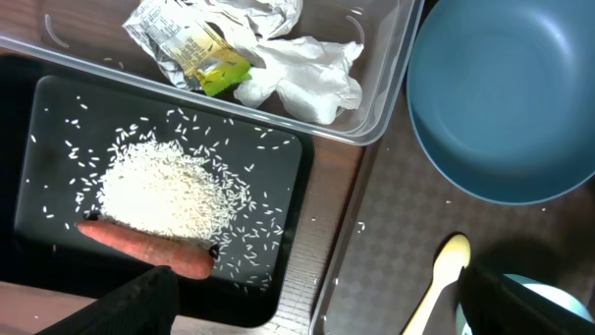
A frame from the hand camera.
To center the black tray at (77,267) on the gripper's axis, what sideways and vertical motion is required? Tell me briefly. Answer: It's 23.2 centimeters to the left and 14.9 centimeters down.
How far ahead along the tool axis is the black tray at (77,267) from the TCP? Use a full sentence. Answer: Along the gripper's pointing direction, the black tray at (77,267) lies ahead of the fingertips by 16.1 centimeters.
